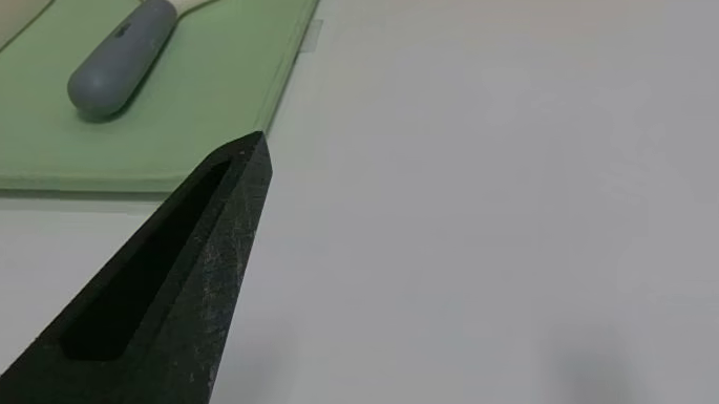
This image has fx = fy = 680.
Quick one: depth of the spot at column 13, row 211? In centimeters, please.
It's roughly 27.6 cm from the lens.
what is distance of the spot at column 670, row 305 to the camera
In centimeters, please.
Looks like 21.0 cm.
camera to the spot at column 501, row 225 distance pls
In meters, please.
0.243 m.
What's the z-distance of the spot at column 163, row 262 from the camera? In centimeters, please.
It's about 9.4 cm away.
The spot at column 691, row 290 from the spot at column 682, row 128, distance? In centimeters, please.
Roughly 8.7 cm.
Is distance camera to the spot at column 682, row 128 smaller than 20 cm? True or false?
false
